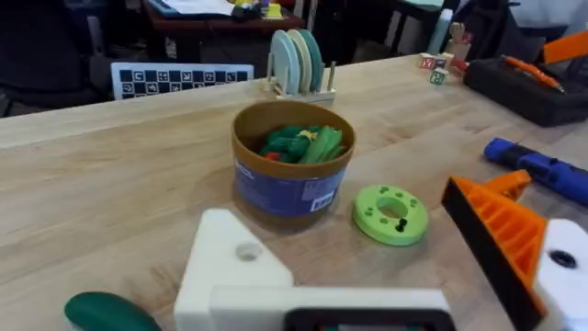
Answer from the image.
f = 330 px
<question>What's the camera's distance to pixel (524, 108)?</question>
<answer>0.707m</answer>
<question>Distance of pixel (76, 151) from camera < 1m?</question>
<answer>yes</answer>
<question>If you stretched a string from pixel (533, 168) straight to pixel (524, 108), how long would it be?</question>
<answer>0.274m</answer>
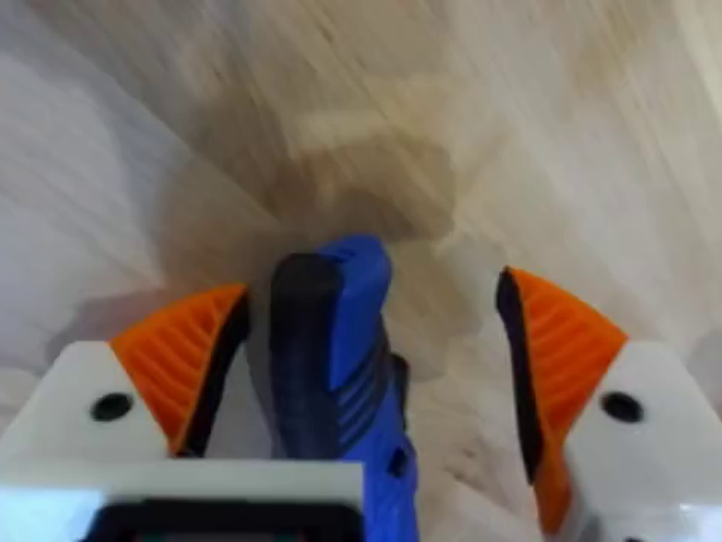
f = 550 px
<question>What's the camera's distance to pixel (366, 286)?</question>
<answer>0.194m</answer>
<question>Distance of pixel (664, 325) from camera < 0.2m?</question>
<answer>no</answer>
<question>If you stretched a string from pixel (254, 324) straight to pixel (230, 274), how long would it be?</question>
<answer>0.026m</answer>
